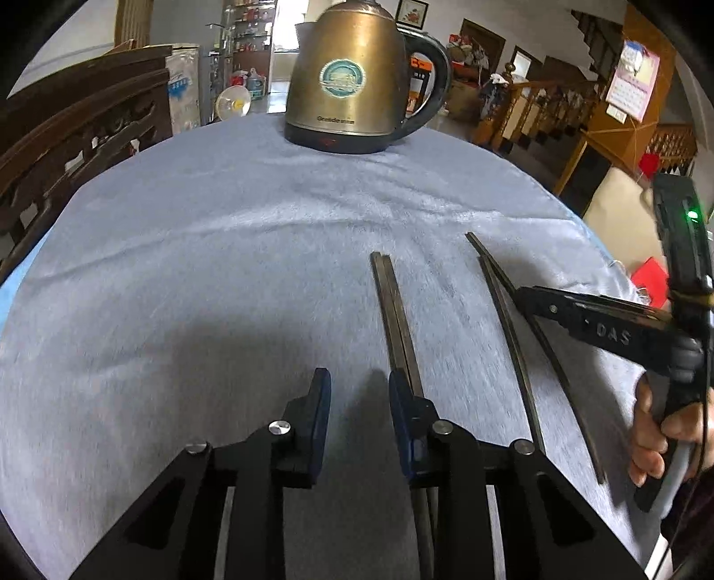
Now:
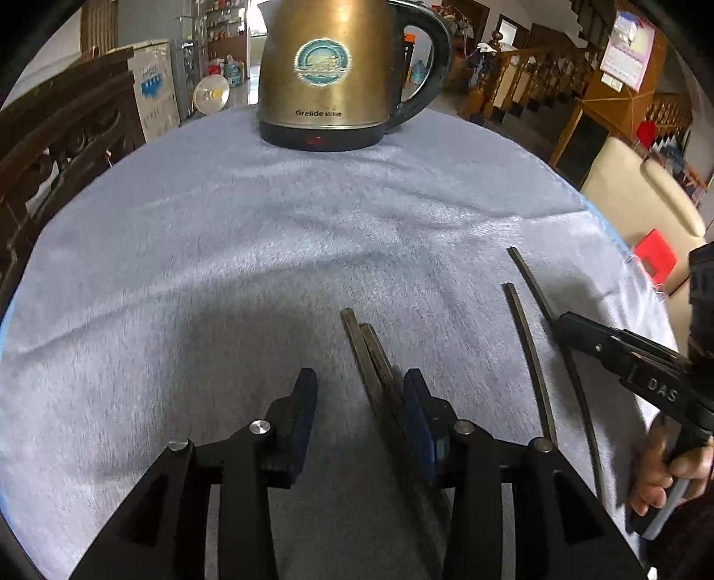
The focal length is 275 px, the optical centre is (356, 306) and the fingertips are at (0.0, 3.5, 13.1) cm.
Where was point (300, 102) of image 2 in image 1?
[321, 109]
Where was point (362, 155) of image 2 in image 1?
[369, 157]
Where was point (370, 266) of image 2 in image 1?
[366, 228]
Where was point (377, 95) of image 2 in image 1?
[385, 109]
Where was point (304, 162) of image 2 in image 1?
[320, 157]
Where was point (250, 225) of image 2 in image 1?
[273, 195]
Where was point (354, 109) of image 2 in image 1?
[365, 120]
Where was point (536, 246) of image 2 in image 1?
[512, 236]
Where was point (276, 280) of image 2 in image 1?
[292, 230]
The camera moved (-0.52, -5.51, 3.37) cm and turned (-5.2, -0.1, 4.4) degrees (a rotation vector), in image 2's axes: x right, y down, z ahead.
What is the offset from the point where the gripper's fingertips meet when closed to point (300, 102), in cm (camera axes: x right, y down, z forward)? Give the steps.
Match in image 1: (321, 109)
Lens distortion: too large to triangulate
Depth by eye ≈ 20.5 cm
Right of the camera ≈ -5.4 cm
Down from the camera ≈ -19.5 cm
Offset = (right, down, depth) - fingertips = (-5.4, -19.5, 20.5) - (0.0, 3.5, 13.1) = (-5.4, -23.0, 7.4) cm
If I closed now, would that point be between the fingertips? no
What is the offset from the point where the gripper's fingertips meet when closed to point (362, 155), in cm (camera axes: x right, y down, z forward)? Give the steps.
Match in image 1: (369, 157)
Lens distortion: too large to triangulate
Depth by eye ≈ 25.0 cm
Right of the camera ≈ 0.6 cm
Down from the camera ≈ -15.5 cm
Offset = (right, down, depth) - fingertips = (0.6, -15.5, 25.0) - (0.0, 3.5, 13.1) = (0.6, -19.0, 11.9) cm
If I closed now, would that point be between the fingertips? no
